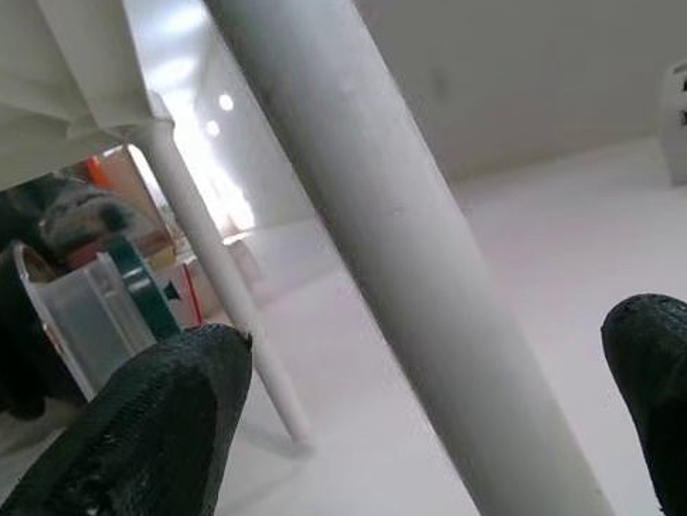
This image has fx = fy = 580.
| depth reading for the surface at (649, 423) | 3.2 in |
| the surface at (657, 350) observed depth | 3.2 in |
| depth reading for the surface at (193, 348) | 3.4 in |
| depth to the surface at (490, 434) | 2.9 in |
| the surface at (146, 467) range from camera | 2.7 in |
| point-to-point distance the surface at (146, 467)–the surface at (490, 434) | 1.7 in |
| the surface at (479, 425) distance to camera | 2.9 in |
